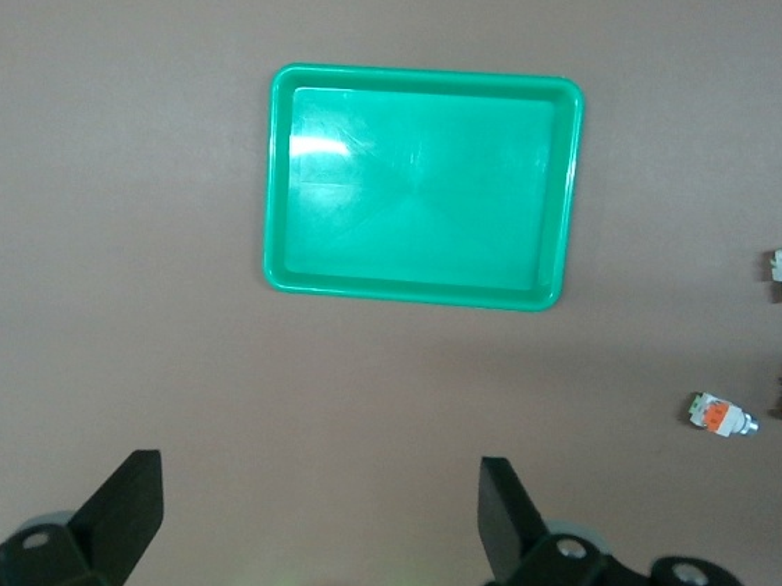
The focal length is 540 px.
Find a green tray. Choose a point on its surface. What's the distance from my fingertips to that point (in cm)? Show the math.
Where the fingertips would meet: at (321, 488), depth: about 16.4 cm
Green tray: at (420, 187), depth: about 61.8 cm
Ahead = object depth - fingertip depth = 61.8 - 16.4 = 45.4 cm
Right of the fingertips: about 8.6 cm
Down from the fingertips: about -17.3 cm
Distance = sqrt(ahead^2 + right^2 + down^2) = sqrt(45.4^2 + 8.6^2 + (-17.3)^2) = 49.3 cm
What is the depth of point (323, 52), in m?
0.604
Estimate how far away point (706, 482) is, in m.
0.651
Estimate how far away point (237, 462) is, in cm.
68.9
